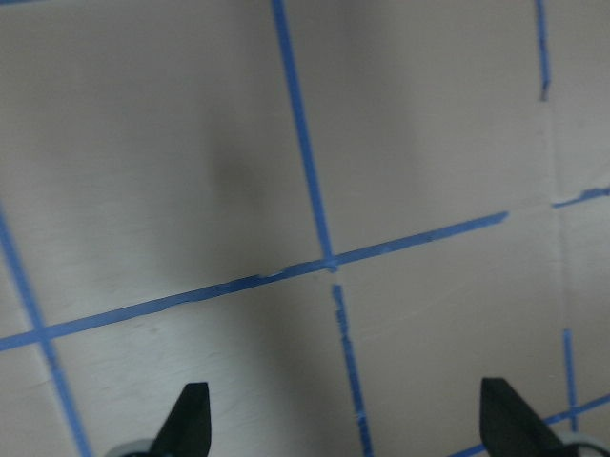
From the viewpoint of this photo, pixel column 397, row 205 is 406 millimeters away.
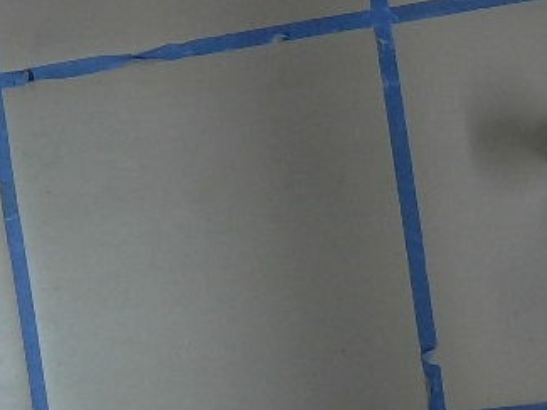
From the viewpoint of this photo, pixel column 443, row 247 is 472 millimeters away.
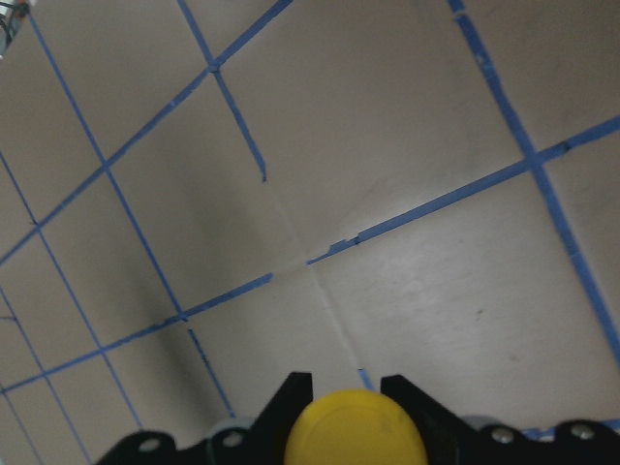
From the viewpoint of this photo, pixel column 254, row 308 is 569 millimeters away.
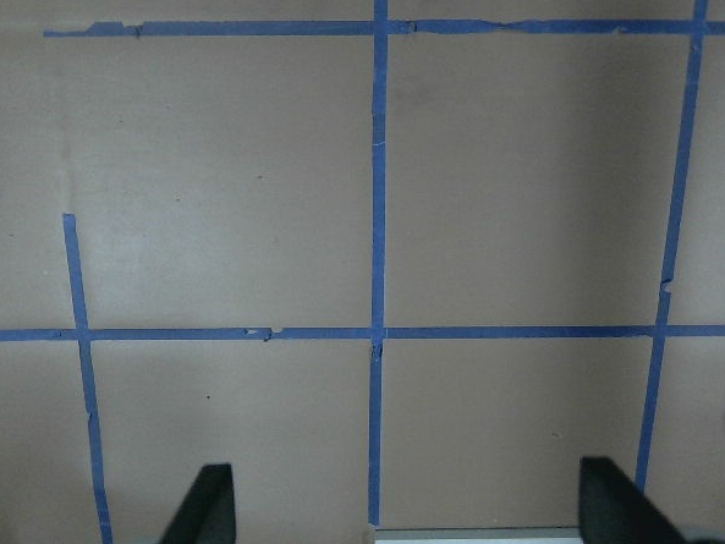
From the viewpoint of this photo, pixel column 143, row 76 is 428 millimeters away.
